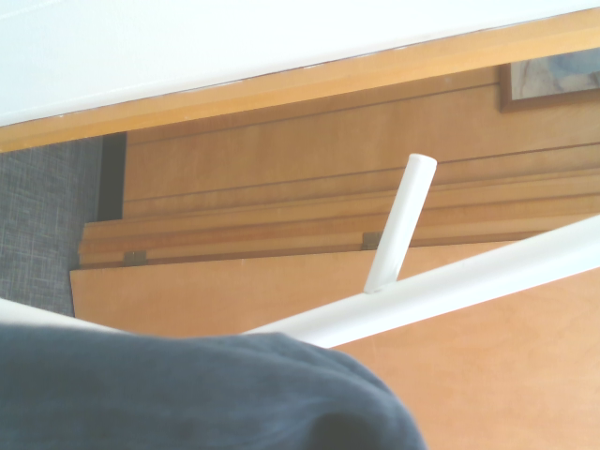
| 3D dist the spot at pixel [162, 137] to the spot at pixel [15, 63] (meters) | 1.31 |
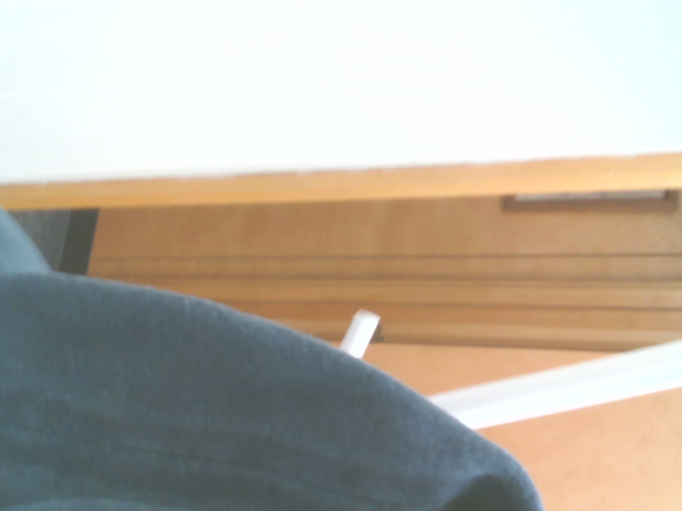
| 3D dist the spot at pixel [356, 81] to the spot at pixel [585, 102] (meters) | 0.19 |
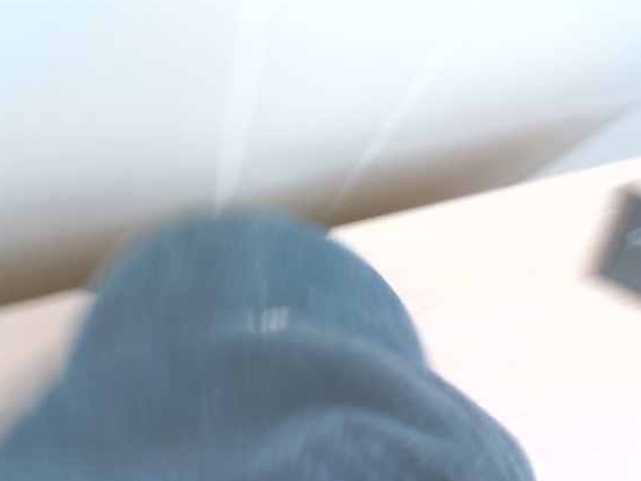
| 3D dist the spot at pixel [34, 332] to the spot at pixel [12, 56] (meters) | 0.13 |
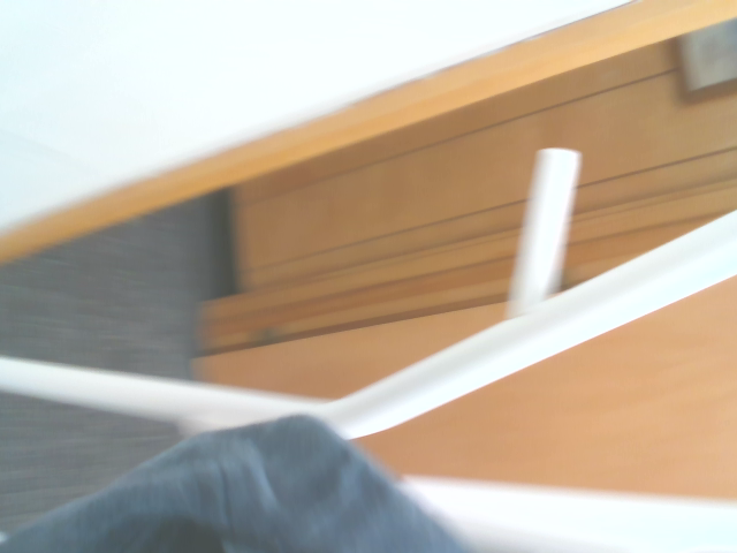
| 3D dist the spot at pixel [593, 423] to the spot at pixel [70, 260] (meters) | 1.17 |
